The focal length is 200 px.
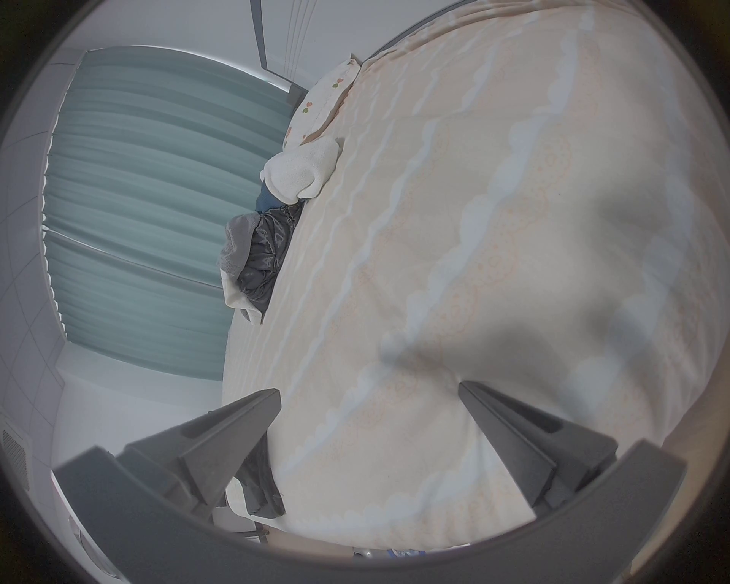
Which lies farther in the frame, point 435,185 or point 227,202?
point 227,202

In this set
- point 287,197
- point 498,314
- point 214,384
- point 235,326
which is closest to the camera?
point 498,314

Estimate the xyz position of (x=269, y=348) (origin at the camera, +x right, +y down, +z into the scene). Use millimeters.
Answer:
(-174, 102, 332)

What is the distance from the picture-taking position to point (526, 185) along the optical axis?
2.63 inches

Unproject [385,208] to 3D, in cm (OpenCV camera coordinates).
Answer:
(1.7, -6.8, 15.3)

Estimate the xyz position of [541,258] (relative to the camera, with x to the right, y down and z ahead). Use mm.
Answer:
(69, -13, 61)

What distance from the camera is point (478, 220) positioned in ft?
0.284

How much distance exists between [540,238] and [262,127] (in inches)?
67.73

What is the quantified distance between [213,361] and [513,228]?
290.4 cm

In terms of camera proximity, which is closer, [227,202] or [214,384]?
[227,202]

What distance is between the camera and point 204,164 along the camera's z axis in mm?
1004

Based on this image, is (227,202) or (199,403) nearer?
(227,202)

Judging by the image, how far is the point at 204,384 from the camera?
2055 millimetres

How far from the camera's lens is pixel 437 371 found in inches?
3.58

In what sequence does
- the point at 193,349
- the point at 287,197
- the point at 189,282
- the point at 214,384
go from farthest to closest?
the point at 214,384 > the point at 193,349 > the point at 189,282 > the point at 287,197

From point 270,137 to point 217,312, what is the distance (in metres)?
1.664

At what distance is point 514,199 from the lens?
0.235ft

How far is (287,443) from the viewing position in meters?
0.195

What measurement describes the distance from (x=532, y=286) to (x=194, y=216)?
1.875 metres

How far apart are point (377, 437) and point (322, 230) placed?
237 millimetres

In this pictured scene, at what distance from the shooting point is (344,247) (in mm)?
193

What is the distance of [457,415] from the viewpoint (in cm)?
7.7

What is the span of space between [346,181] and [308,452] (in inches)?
12.33
